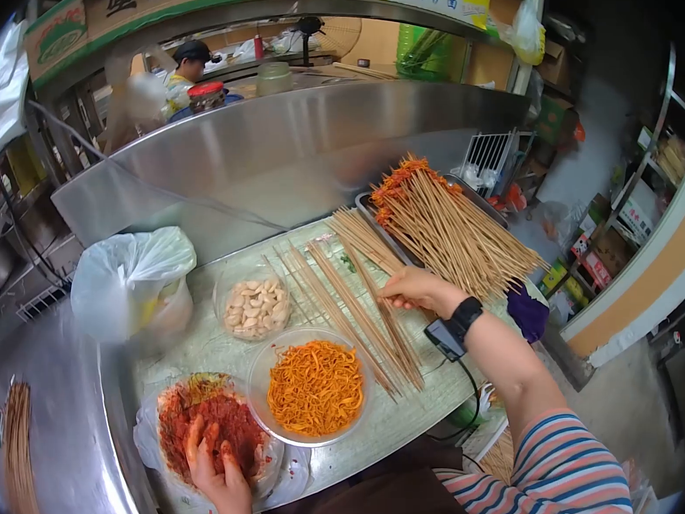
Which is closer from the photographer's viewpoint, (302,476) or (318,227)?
(302,476)

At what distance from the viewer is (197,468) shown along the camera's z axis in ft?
0.721

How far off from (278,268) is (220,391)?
0.987ft

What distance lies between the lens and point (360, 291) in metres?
0.564

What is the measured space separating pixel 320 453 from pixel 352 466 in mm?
57

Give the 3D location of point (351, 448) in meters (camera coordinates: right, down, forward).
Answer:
(0.017, 0.315, 0.362)

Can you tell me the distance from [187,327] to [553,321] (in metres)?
1.587

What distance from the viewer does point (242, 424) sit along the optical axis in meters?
0.364

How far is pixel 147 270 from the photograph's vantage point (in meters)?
0.369

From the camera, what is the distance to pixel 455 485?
19.1 cm

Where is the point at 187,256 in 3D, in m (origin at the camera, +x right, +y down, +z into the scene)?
(-0.272, -0.004, 0.420)

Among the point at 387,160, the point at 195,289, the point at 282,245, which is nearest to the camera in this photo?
the point at 195,289

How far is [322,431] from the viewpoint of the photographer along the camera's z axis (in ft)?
1.023

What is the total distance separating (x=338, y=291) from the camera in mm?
562

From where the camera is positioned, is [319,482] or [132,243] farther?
[132,243]

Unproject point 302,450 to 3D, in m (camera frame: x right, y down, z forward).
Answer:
(-0.060, 0.299, 0.336)

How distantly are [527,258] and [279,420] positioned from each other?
62.5 centimetres

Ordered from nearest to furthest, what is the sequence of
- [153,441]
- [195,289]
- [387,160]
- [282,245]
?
[153,441]
[195,289]
[282,245]
[387,160]

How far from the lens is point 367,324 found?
515 mm

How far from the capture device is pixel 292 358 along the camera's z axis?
378mm

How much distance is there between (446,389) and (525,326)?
0.255m

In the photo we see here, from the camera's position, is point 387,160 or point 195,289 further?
point 387,160

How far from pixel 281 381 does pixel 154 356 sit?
1.055 ft
